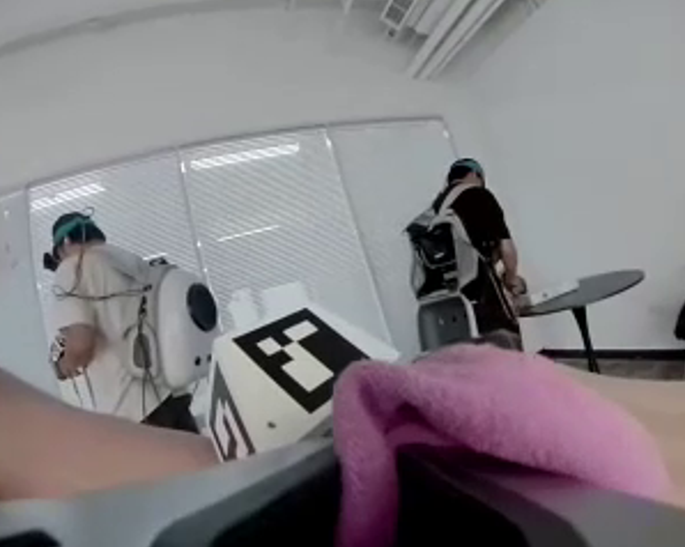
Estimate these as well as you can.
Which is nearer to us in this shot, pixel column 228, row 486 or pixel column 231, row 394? Of pixel column 228, row 486 and pixel column 231, row 394, the shallower in depth is pixel column 228, row 486.
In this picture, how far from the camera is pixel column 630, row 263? The distance between the lens and pixel column 630, row 263 is 1.72 meters.
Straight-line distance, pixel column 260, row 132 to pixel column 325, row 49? Taking depth into account, pixel column 260, row 132 and pixel column 325, row 49 are 0.93 meters apart.
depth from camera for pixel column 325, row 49 The distance from the camera to pixel column 325, row 49 is 2.52 meters.
